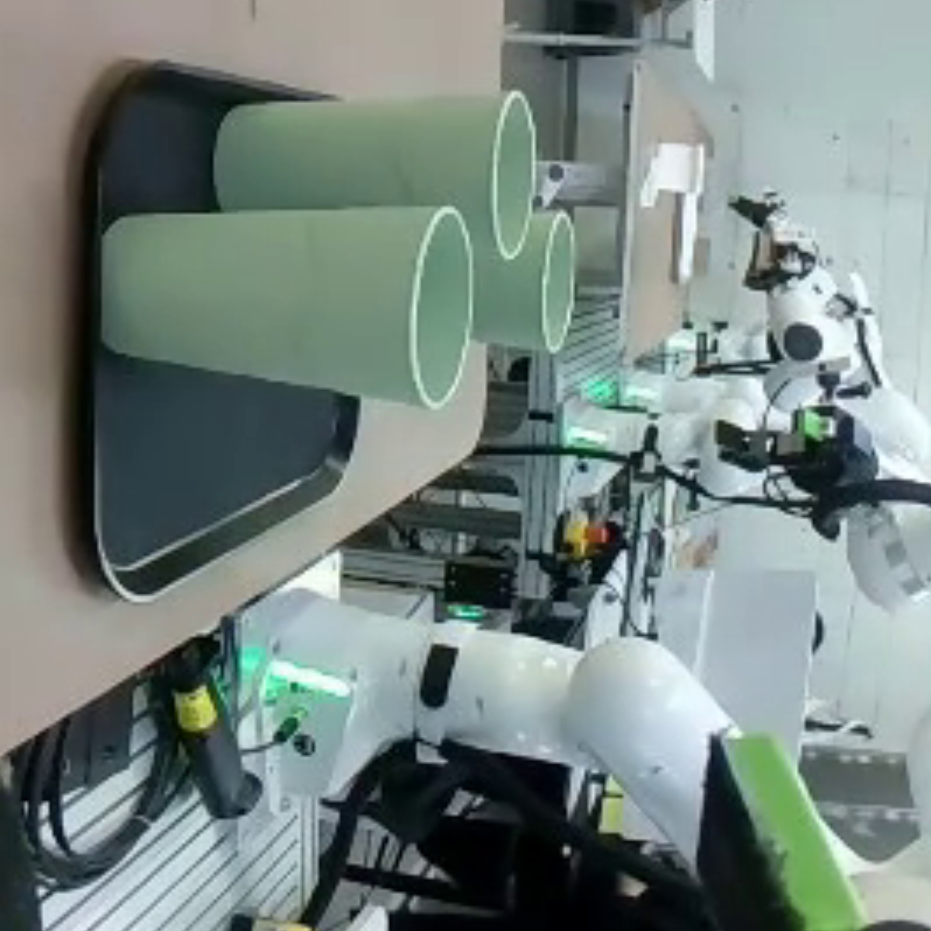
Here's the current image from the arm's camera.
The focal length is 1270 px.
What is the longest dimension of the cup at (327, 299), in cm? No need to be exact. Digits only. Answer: 17
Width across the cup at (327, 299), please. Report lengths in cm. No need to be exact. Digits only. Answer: 7
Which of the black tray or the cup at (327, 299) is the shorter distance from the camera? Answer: cup
